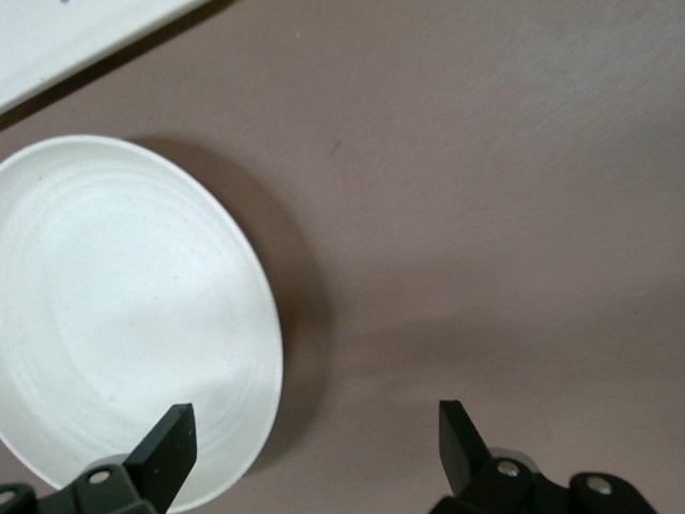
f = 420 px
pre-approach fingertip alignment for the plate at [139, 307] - left 102 mm / up 25 mm
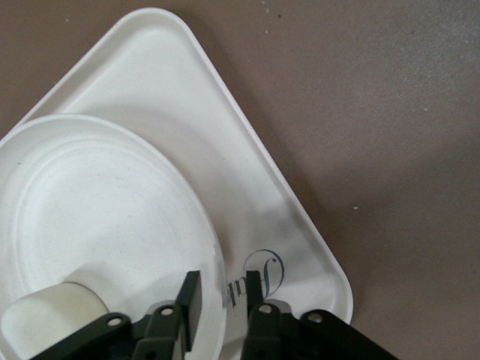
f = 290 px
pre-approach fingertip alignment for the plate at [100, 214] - left 79 mm / up 36 mm
